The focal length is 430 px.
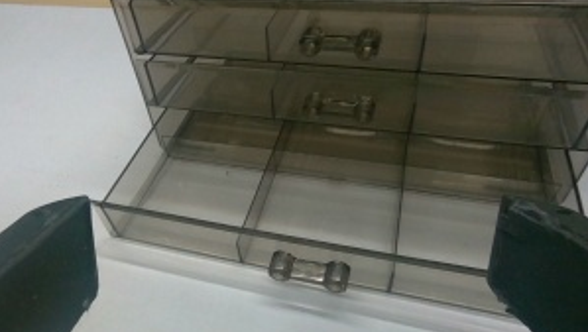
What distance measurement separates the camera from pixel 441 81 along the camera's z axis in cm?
19.8

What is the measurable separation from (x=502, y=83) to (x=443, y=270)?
0.275ft

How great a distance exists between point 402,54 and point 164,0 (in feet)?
0.377

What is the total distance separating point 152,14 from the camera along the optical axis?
0.213 m

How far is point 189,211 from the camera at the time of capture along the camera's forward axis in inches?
9.31

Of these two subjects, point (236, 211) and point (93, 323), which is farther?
point (236, 211)

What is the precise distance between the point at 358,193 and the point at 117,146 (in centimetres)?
16.6

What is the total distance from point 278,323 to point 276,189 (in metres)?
0.082

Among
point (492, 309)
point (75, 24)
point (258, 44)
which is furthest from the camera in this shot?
point (75, 24)

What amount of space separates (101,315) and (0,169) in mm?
151

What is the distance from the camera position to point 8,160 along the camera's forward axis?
0.279m

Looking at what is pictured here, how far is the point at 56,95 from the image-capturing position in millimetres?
338

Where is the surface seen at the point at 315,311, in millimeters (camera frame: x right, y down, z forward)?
(9, 66, 191)

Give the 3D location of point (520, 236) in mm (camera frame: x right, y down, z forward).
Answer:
(42, 13, 83)

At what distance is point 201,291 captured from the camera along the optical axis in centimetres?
20.0

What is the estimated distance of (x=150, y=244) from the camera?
22.0 cm

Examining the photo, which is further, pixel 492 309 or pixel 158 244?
pixel 158 244

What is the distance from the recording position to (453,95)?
20.1 cm

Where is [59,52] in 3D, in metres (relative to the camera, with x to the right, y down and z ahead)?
(-0.226, -0.111, 0.397)

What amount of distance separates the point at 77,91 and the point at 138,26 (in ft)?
0.513

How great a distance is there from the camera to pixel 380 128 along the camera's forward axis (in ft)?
0.720

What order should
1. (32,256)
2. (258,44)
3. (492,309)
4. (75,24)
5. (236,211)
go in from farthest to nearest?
(75,24) → (236,211) → (258,44) → (492,309) → (32,256)
